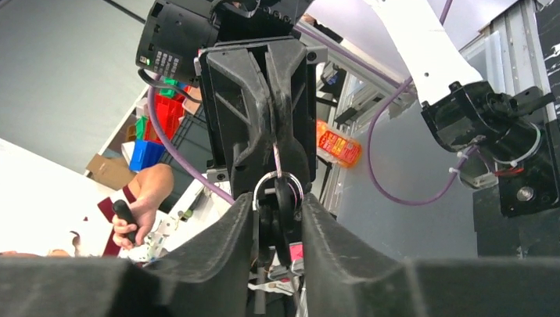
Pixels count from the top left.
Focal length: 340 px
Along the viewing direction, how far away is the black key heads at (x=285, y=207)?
14 centimetres
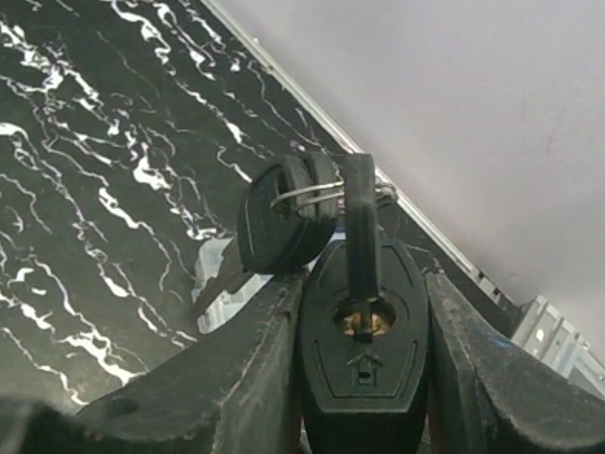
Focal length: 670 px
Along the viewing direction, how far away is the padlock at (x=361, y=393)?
11 centimetres
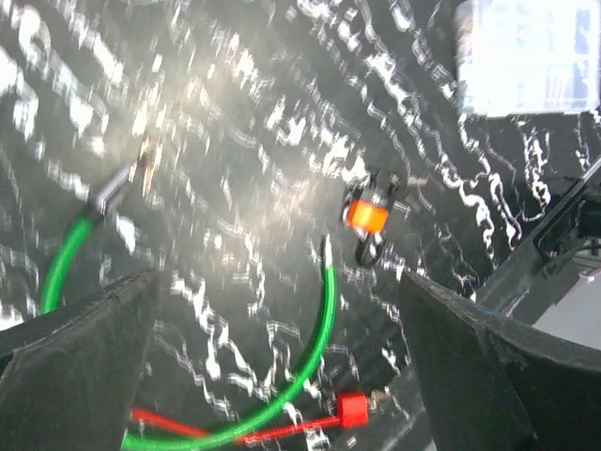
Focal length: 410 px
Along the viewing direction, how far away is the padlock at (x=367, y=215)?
45 centimetres
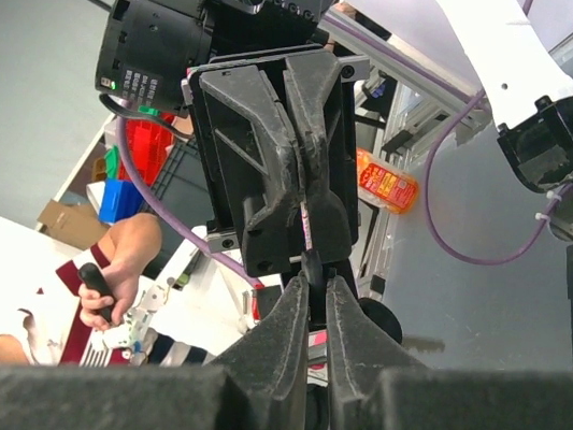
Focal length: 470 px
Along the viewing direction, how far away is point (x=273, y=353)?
9 centimetres
